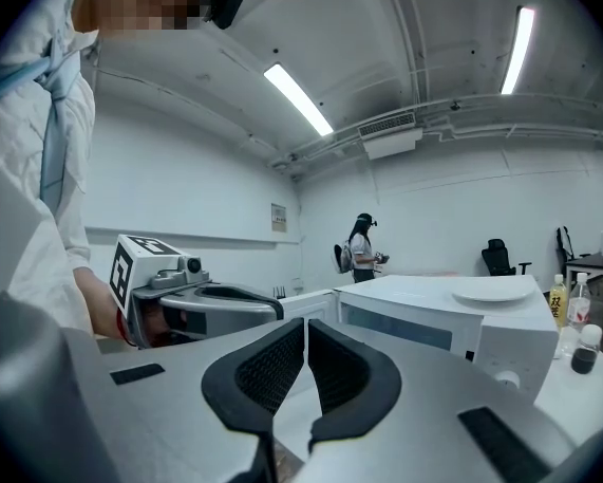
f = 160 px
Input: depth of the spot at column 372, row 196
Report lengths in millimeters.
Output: 2823 millimeters.
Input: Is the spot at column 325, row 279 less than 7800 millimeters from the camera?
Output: Yes.
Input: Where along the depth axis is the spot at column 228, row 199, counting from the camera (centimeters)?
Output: 228.1 centimeters.
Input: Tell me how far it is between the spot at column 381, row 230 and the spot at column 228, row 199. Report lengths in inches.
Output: 104.8 inches.
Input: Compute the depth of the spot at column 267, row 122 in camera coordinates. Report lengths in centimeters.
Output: 223.6 centimeters.
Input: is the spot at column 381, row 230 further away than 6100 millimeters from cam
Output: No.
